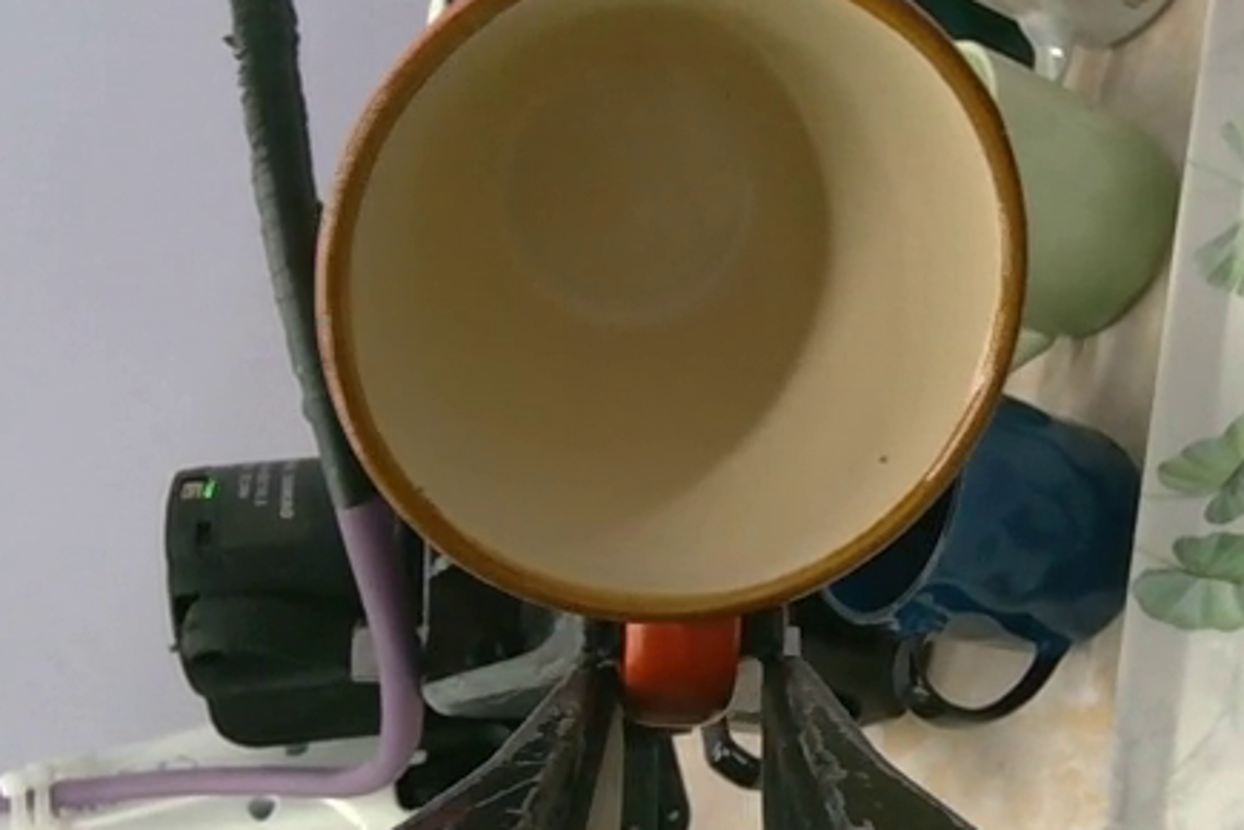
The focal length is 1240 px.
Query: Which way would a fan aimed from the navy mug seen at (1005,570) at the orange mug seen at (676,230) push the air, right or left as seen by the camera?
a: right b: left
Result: b
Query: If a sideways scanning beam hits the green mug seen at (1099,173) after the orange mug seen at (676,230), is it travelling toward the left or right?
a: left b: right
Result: b
